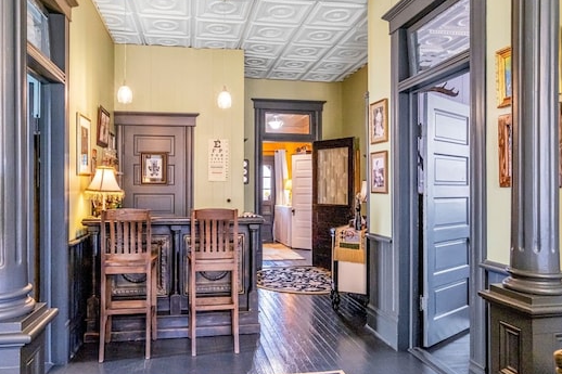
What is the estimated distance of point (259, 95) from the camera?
23.7 ft

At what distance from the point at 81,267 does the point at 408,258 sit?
286cm

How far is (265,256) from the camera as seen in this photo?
8595mm

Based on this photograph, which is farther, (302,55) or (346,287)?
(302,55)

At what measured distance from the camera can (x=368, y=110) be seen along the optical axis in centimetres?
438

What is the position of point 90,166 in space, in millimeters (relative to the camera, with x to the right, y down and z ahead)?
(-1865, -202, 4003)

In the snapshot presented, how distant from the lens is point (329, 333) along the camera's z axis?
3989 mm

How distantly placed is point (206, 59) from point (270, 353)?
3.92 m

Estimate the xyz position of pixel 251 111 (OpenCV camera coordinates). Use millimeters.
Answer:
(-519, -1309, 7193)

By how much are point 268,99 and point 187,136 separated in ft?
6.86

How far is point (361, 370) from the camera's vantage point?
3189mm

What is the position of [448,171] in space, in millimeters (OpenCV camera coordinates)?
(1522, -139, 3914)

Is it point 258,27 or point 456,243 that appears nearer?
point 456,243

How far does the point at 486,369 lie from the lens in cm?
263

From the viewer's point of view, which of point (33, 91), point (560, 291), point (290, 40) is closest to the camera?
point (560, 291)

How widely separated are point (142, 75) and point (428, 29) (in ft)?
12.0

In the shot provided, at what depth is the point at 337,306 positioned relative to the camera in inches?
191

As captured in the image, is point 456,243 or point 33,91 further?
point 456,243

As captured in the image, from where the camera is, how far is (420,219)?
12.2 ft

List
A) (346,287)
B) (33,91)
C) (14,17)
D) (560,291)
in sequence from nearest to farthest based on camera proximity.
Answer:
(14,17)
(560,291)
(33,91)
(346,287)

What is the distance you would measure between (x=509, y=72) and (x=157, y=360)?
316 cm

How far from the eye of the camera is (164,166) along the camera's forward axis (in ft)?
18.4

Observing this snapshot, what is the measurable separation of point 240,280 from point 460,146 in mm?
2446
